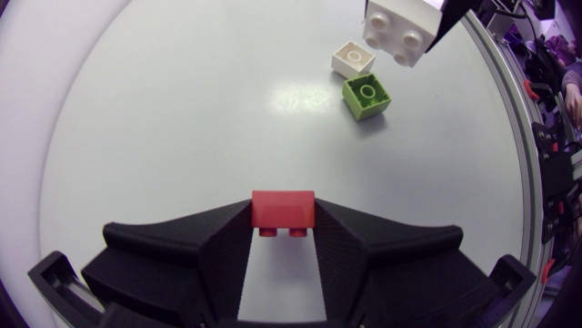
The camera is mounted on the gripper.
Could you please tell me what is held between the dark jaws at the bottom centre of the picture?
A red toy brick
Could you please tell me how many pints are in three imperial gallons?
24 pints
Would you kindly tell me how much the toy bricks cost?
Sorry, the photo can't tell me that.
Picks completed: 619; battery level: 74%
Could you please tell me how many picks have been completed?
619 picks
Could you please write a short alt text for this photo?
A gripper works with colourful toy bricks above a pale, smooth surface.
Please tell me the depth of pixel (425, 56) as seen from the camera. Answer in centimetres. No need to be exact. Format: JSON
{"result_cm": 19}
